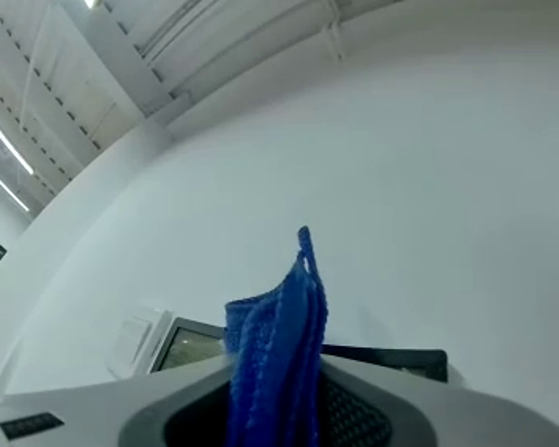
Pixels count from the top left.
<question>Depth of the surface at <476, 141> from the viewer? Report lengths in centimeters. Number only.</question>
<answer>16.7</answer>
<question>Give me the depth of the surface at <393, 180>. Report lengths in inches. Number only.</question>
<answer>7.5</answer>
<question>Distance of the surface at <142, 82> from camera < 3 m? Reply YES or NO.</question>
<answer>YES</answer>
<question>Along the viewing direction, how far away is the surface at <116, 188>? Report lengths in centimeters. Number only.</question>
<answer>125.6</answer>
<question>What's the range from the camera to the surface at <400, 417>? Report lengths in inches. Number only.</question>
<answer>1.9</answer>
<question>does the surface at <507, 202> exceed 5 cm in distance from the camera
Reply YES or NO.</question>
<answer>YES</answer>
